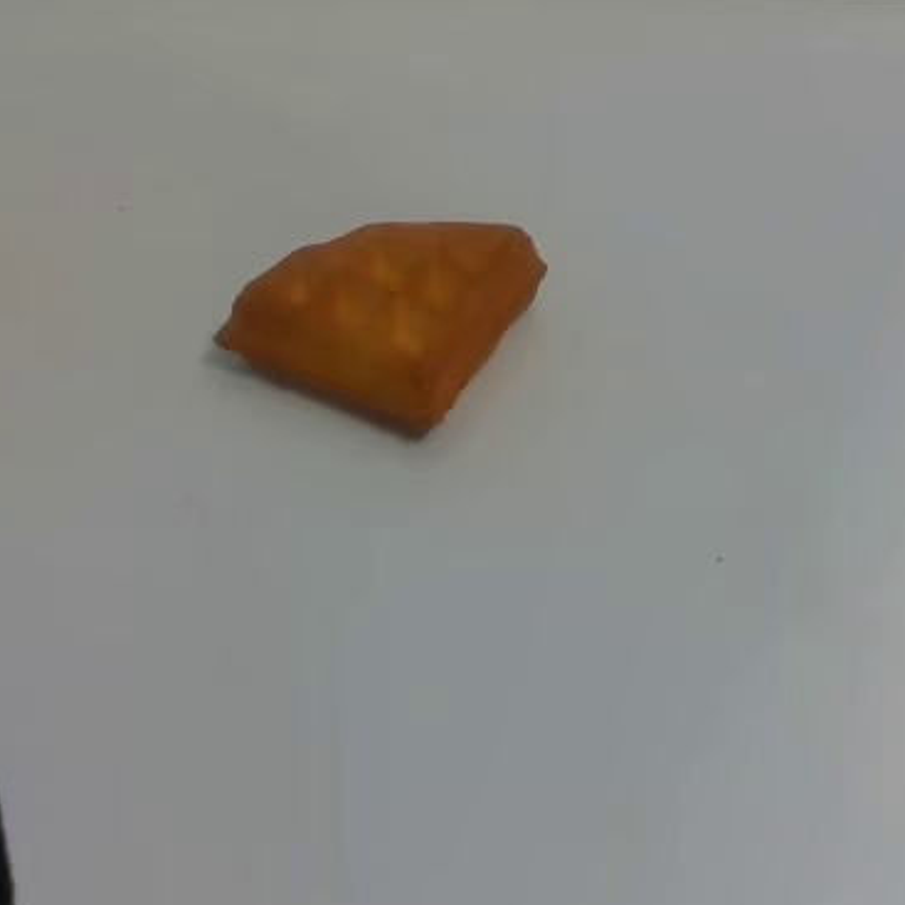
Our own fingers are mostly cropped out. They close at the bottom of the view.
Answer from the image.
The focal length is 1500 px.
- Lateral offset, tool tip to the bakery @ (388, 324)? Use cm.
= left by 6.4
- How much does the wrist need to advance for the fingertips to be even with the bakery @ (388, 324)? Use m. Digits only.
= 0.378
